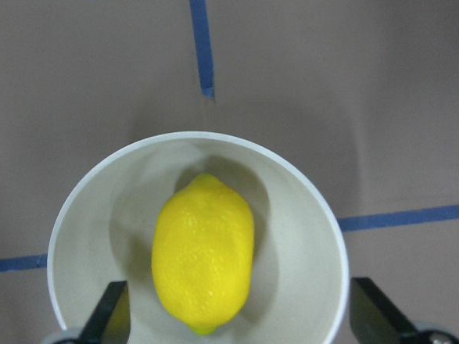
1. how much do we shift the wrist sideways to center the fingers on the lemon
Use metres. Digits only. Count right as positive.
-0.016
